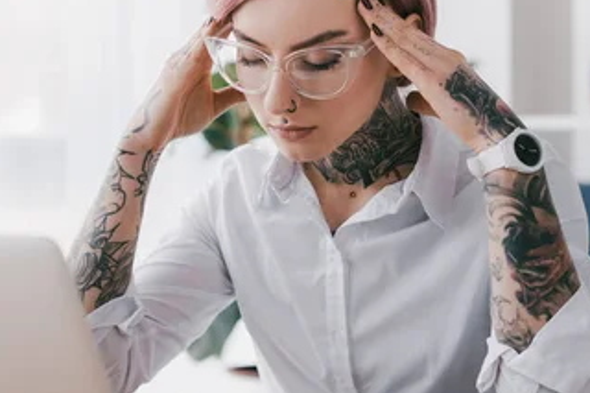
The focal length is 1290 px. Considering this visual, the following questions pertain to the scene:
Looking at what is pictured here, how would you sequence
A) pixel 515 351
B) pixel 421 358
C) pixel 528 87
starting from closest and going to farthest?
pixel 515 351
pixel 421 358
pixel 528 87

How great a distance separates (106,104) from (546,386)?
2379 millimetres

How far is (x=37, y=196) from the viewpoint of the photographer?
3.51 m

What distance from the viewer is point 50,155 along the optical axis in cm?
353

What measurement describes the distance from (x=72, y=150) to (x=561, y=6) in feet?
4.41

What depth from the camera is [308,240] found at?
1.73 metres

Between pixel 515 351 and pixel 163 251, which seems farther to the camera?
pixel 163 251

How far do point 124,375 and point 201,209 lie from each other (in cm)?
28

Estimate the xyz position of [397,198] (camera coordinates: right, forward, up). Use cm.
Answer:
(13, 166, 0)

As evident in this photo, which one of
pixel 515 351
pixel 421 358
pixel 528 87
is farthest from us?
pixel 528 87

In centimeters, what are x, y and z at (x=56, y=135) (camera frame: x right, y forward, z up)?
(-66, 352, 17)

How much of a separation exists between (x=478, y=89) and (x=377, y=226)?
0.26 metres

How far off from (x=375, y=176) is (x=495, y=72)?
186 centimetres

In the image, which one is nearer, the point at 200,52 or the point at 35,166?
the point at 200,52

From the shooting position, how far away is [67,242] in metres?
3.54

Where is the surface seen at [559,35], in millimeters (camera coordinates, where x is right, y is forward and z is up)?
(646, 3198, 392)

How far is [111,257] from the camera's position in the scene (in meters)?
1.65

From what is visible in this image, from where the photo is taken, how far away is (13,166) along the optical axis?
3.50 metres

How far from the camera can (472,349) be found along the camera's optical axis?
5.45ft

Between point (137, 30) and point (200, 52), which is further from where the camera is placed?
point (137, 30)

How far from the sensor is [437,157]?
1655 mm

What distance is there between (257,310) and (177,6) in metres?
2.02

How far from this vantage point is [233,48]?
1542 mm
